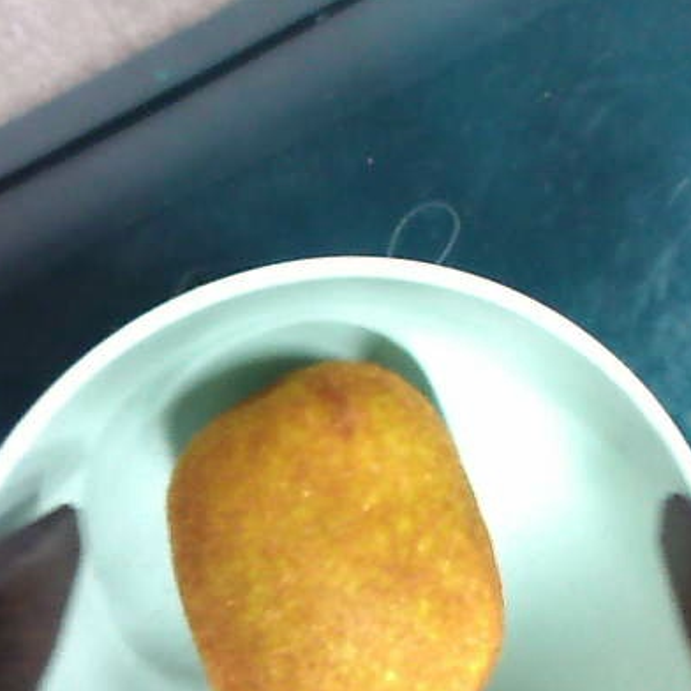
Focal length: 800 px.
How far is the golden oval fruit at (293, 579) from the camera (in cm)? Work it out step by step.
Real size: about 5.5 cm
Edges: (187, 615), (482, 517)
Size in the image = sqrt((482 - 187)^2 + (615 - 517)^2) = 311 px
Distance from the camera = focal length * real size / size in the image = 800 * 5.5 / 311 = 14.1 cm
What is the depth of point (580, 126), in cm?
18.6
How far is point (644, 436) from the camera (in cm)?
13.4
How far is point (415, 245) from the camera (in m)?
0.183
